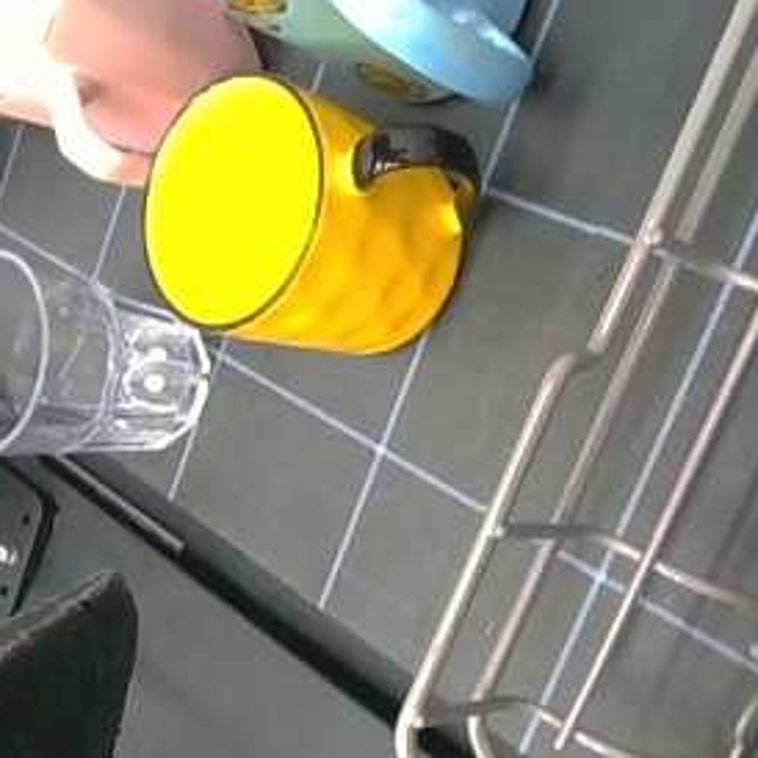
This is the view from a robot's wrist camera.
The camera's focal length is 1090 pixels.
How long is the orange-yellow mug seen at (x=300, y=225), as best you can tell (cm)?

~11.3 cm

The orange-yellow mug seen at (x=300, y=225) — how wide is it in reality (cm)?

~7.9 cm

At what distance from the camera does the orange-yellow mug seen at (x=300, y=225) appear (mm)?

~342 mm

